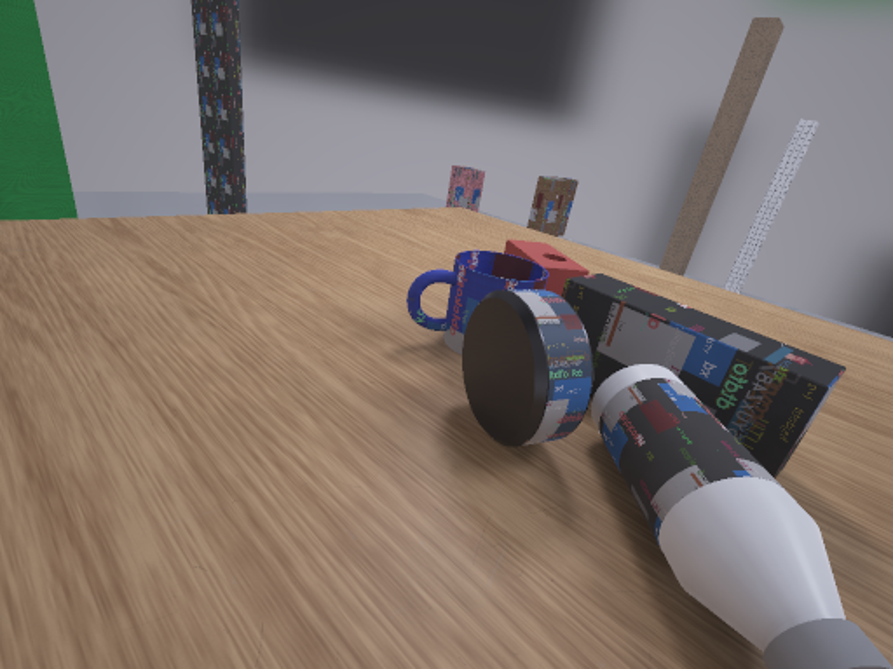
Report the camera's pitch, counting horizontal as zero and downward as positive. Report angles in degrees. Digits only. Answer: 25
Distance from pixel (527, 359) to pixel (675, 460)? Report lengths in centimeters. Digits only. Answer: 7.5
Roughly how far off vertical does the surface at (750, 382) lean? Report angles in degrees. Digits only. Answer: 0
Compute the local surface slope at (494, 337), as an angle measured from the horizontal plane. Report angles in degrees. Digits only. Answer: 90
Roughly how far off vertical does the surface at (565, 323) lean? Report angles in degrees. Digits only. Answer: 60
